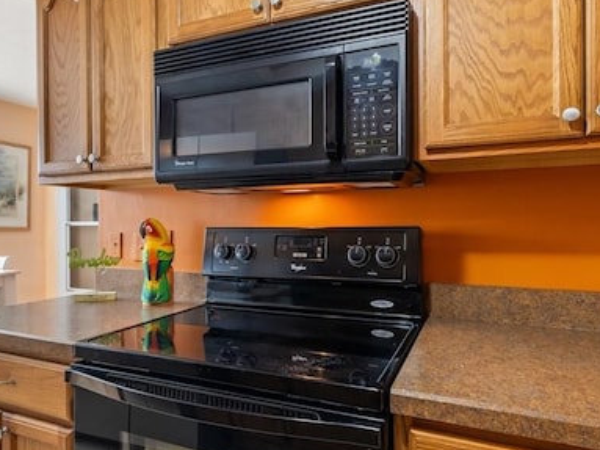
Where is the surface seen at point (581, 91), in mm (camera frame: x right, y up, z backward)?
(593, 279, -1050)

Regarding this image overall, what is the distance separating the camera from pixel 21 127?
473cm

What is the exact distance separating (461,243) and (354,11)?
28.1 inches

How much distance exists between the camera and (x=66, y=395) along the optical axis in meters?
1.14

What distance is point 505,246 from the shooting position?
1.40m

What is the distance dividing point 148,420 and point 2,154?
4462 millimetres

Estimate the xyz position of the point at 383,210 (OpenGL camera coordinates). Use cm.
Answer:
(26, 4, -154)

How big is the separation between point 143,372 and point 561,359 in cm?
90

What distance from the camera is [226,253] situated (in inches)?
64.3

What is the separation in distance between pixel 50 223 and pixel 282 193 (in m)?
4.33

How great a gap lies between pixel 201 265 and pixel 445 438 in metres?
1.17

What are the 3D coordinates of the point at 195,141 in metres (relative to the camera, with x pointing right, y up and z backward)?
(-0.31, 0.24, -1.41)

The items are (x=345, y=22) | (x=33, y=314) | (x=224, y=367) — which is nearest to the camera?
(x=224, y=367)

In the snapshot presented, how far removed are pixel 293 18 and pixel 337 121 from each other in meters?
0.34

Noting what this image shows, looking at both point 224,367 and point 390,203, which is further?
point 390,203

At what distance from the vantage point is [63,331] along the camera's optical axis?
1243 mm

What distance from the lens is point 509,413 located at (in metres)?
0.76

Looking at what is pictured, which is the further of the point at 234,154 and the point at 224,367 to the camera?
the point at 234,154

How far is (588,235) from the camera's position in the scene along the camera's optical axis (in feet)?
4.32

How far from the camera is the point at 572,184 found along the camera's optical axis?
1.34m

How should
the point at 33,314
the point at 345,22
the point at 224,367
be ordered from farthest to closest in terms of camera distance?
the point at 33,314, the point at 345,22, the point at 224,367

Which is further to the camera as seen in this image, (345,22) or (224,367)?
(345,22)

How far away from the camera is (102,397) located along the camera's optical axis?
3.56 feet
